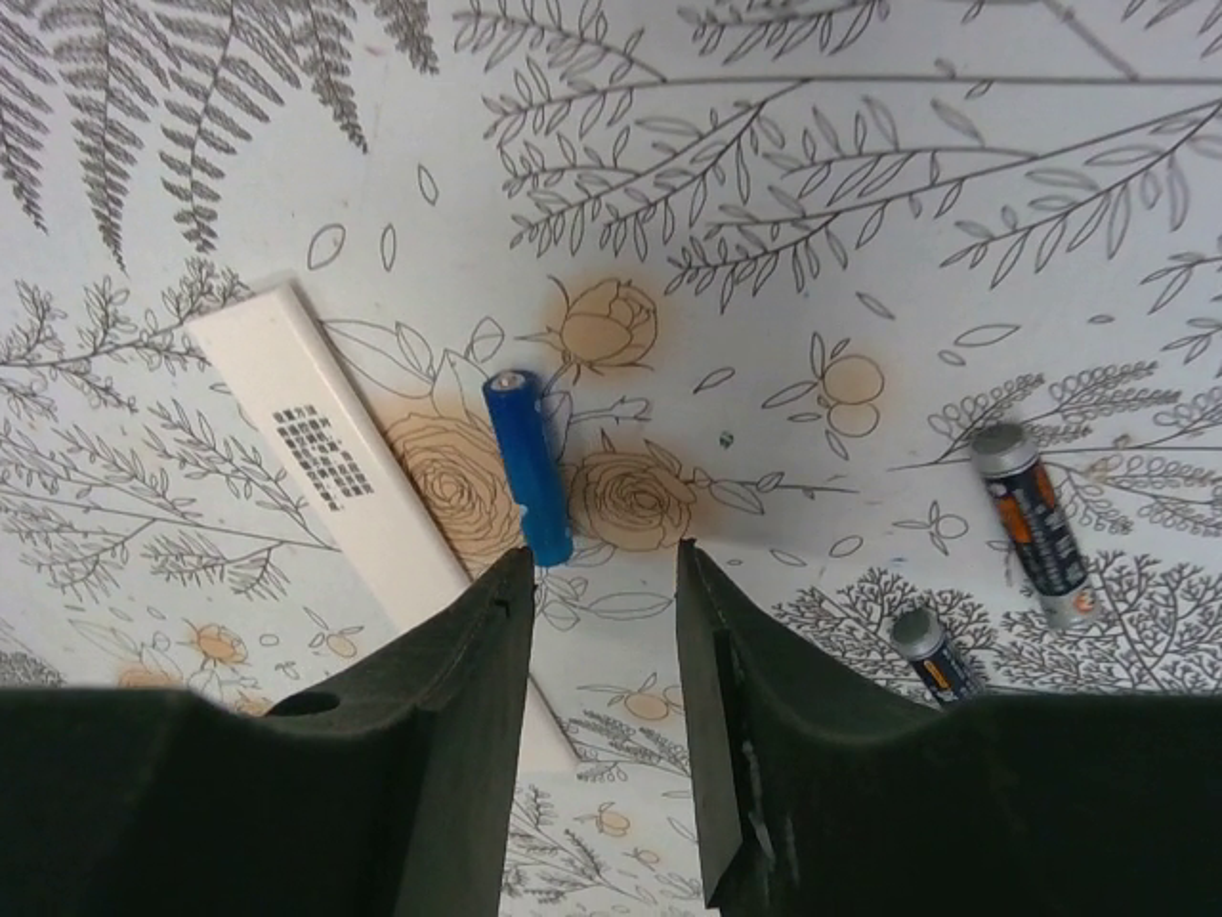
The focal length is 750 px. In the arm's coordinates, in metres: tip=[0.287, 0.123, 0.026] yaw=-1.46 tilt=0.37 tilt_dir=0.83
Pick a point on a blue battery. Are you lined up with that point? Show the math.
Blue battery: at (510, 392)
Where the gripper would land: (622, 519)
Offset right in the image ~ -0.020 m
Offset up in the image ~ 0.032 m
Image right, in the arm's axes = (cos(yaw), sin(yaw)) = (cos(-1.46), sin(-1.46)) = (0.111, -0.994)
Image up, in the arm's axes = (-sin(yaw), cos(yaw)) = (0.994, 0.111)
Move = offset right * image right + offset up * image up = -0.020 * (0.111, -0.994) + 0.032 * (0.994, 0.111) = (0.030, 0.023) m
Goal = tip + move = (0.287, 0.123) + (0.030, 0.023) = (0.317, 0.146) m
Length of the move = sqrt(0.030**2 + 0.023**2) = 0.038 m
Lined up (within 0.02 m)? 0.038 >= 0.02, so no
